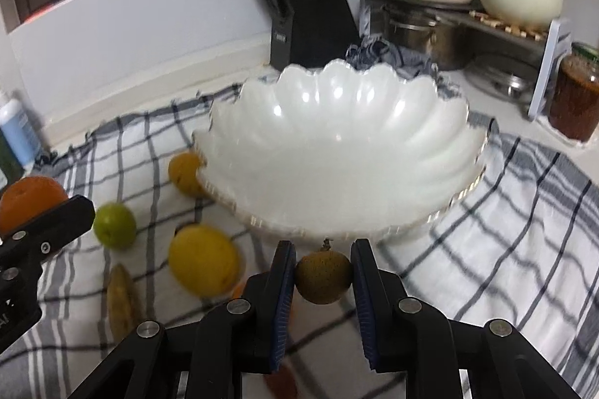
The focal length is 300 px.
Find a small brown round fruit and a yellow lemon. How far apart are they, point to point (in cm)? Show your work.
Small brown round fruit: pixel (323, 273), depth ~ 10.4 cm
Yellow lemon: pixel (203, 261), depth ~ 19.7 cm
Gap in the image plane ~ 8.9 cm
Depth gap = 19.7 - 10.4 = 9.3 cm
Total distance = sqrt(gap in the image plane**2 + depth gap**2) = sqrt(8.9**2 + 9.3**2) = 12.9 cm
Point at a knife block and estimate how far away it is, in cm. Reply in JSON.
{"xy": [306, 15], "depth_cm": 46.5}
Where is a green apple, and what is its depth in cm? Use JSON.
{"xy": [115, 225], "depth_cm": 23.6}
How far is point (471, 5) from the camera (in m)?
0.458
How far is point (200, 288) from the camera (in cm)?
19.8
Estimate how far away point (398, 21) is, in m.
0.521
